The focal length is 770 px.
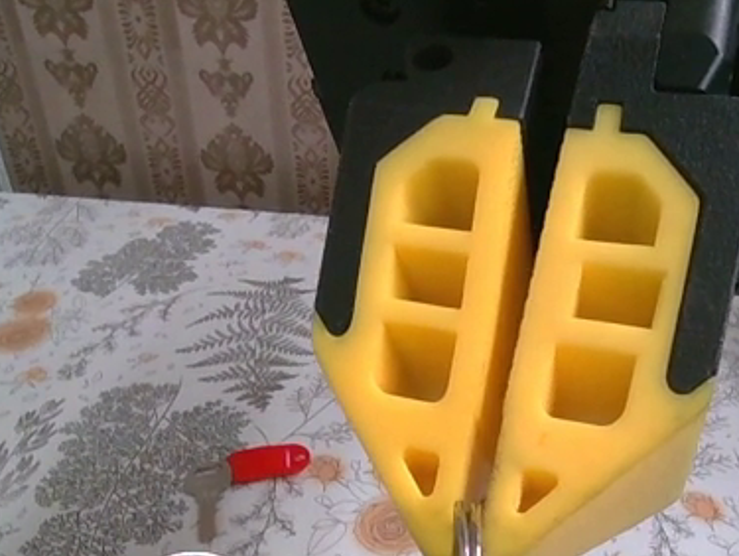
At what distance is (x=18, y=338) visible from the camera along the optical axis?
0.537 m

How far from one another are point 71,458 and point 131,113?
0.404 metres

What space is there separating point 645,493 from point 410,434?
0.033 metres

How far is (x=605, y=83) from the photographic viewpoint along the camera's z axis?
0.346 ft

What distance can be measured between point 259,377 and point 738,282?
1.240ft

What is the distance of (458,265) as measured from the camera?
10.7 centimetres

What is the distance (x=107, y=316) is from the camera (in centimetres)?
56.0

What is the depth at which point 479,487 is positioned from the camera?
0.329ft

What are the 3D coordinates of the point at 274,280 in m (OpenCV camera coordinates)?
(-0.070, 0.003, 0.597)

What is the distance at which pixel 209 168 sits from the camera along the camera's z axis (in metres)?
0.759

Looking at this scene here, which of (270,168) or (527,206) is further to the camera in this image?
(270,168)

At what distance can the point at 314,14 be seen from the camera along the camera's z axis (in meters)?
0.131

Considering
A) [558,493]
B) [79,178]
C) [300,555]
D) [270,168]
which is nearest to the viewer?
[558,493]

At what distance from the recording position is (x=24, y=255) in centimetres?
64.2

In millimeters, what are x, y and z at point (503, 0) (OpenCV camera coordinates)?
(20, -41, 117)

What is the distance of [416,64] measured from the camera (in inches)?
4.77

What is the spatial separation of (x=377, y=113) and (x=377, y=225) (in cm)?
1.7

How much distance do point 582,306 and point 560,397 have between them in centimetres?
1.3

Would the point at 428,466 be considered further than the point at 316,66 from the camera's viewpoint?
No

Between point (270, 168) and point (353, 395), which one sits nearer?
point (353, 395)

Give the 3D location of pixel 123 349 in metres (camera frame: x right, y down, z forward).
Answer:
(-0.160, 0.048, 0.522)

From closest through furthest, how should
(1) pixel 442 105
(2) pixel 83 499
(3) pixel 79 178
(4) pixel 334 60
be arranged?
(1) pixel 442 105
(4) pixel 334 60
(2) pixel 83 499
(3) pixel 79 178
